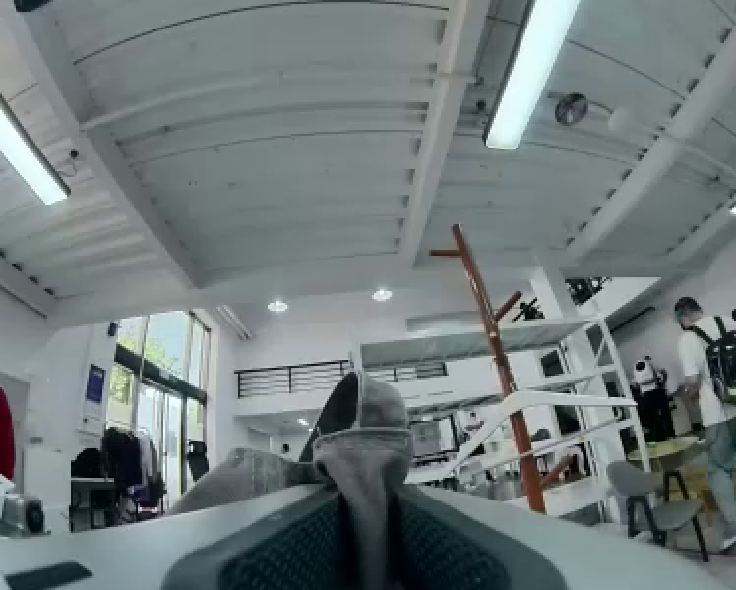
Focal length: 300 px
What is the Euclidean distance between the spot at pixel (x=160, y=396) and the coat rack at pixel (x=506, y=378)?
6.44m
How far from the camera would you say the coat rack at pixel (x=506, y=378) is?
0.61m
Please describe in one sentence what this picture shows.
The picture shows a bright, white-walled interior seen from a low angle, with a grey object held near the camera, a reddish-brown wooden stand, white shelving, hanging clothes by tall windows, and people on the right.
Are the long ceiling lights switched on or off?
Switched on.
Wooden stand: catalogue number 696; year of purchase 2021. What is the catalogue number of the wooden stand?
The catalogue number of the wooden stand is 696.
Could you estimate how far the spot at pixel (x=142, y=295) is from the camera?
2.57m
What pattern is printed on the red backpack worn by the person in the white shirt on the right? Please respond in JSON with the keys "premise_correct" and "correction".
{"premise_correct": false, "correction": "The backpack worn by the person in the white shirt is black, not red."}
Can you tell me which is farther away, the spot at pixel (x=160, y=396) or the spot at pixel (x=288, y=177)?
the spot at pixel (x=160, y=396)
